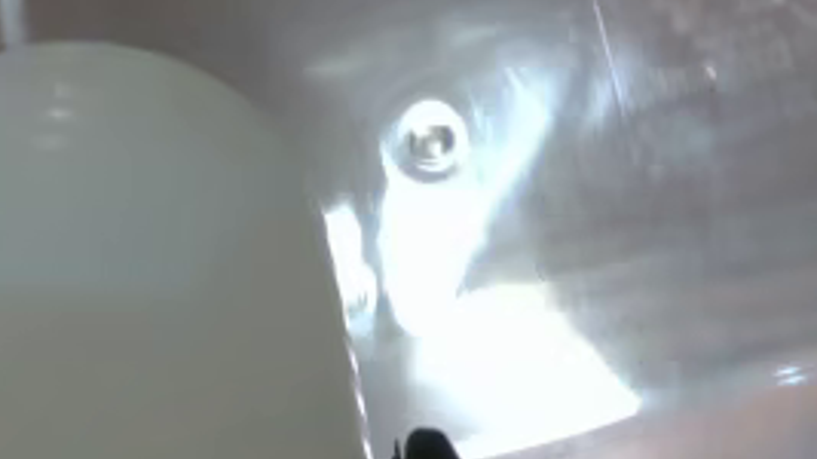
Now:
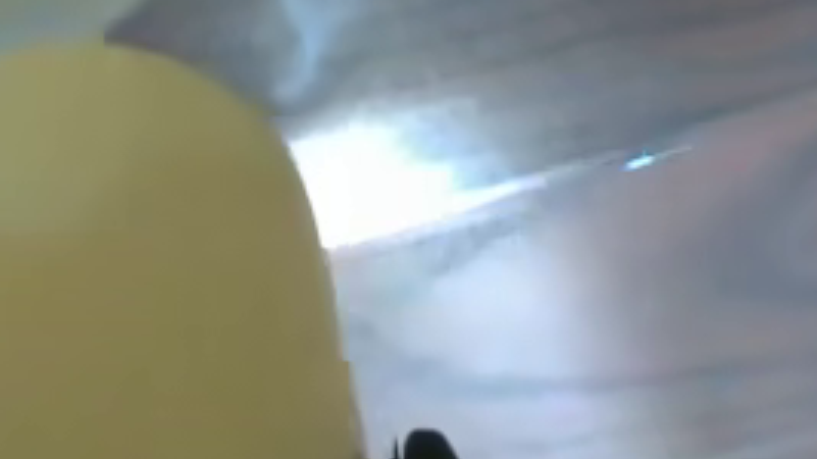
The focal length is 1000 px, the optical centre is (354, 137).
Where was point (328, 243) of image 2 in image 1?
out of view
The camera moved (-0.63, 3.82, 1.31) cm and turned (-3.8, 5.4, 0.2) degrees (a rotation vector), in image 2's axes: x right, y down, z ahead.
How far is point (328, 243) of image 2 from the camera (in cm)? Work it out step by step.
In image 1: out of view, so can't triangulate
Depth by eye ≈ 23.1 cm
